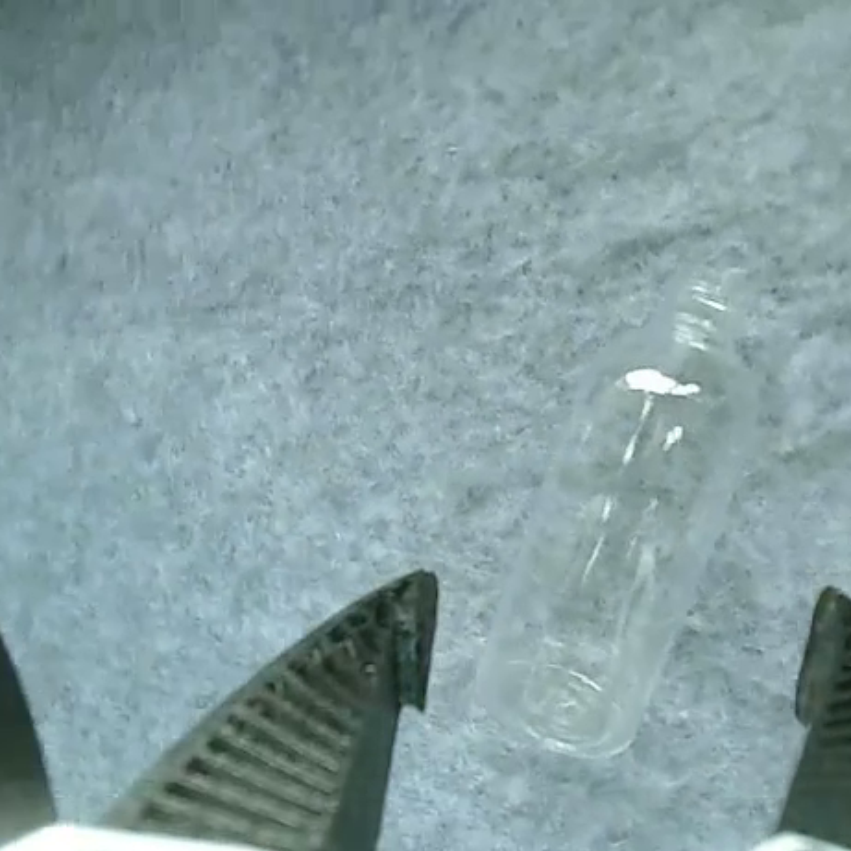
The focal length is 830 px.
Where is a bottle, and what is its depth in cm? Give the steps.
Pixel: (637, 490)
Edges: (544, 747), (711, 287)
Span in the image = sqrt((711 - 544)**2 + (747 - 287)**2) = 489 px
Real span ~ 13.0 cm
Depth = focal length * real span / span in the image = 830 * 13.0 / 489 = 22.1 cm
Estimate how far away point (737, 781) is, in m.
0.204
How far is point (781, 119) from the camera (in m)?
0.198
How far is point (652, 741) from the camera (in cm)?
21.4
